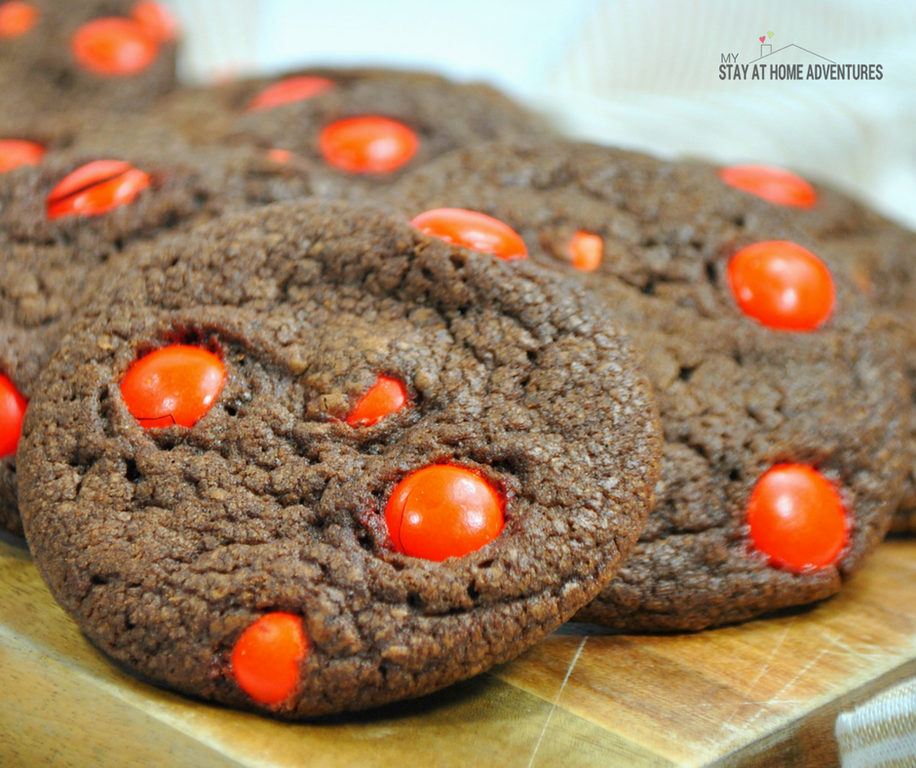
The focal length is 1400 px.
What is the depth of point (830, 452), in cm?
17.7
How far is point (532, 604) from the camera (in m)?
0.15
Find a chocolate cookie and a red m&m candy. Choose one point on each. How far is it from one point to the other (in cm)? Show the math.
Chocolate cookie: at (331, 461), depth: about 15.7 cm
Red m&m candy: at (443, 513), depth: about 15.1 cm
Offset in the image plane: about 1.4 cm
Depth offset = 15.7 - 15.1 = 0.6 cm
Straight-line distance = sqrt(offset in the image plane^2 + depth offset^2) = sqrt(1.4^2 + 0.6^2) = 1.5 cm
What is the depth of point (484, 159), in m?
0.20
